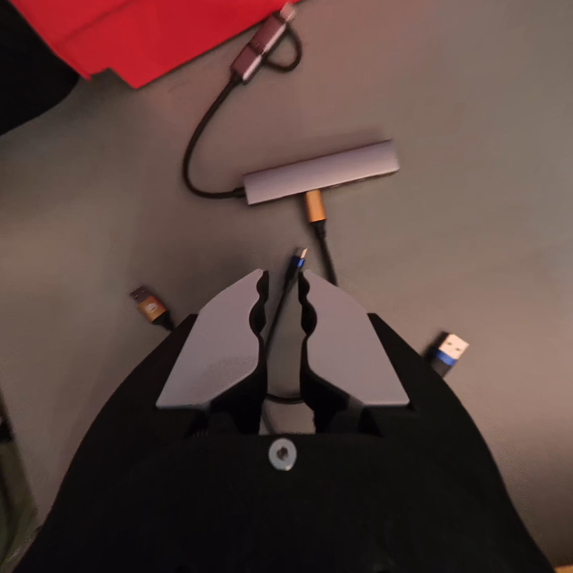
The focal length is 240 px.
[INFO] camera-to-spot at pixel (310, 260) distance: 176 mm.
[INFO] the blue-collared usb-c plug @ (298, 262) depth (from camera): 170 mm.
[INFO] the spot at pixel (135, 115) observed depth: 199 mm.
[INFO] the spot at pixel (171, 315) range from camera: 192 mm.
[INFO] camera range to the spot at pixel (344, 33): 174 mm.
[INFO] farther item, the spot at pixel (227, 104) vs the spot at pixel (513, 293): The spot at pixel (227, 104).
